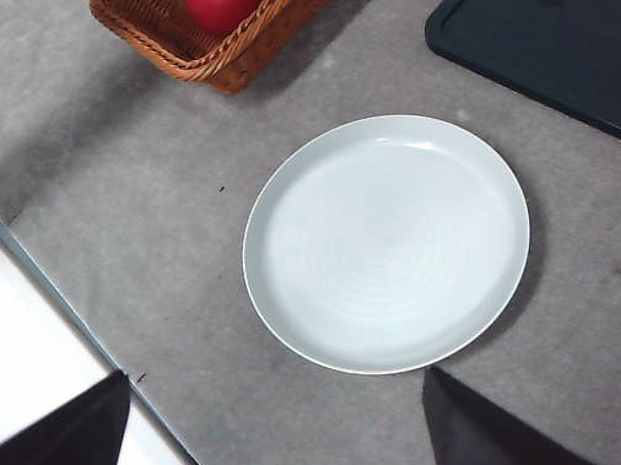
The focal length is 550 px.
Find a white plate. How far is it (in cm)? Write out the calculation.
Location: (384, 252)
Opposite edges: (243, 244), (528, 244)
Size in pixels = 528 − 243 = 285 px
Real size ≈ 18.5 cm
Distance = focal length × real size ÷ size in pixels = 550 × 18.5 ÷ 285 = 35.7 cm
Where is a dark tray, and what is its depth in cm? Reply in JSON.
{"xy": [562, 31], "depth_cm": 38.7}
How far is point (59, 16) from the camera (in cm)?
62.5
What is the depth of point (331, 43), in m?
0.465
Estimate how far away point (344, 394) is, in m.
0.345
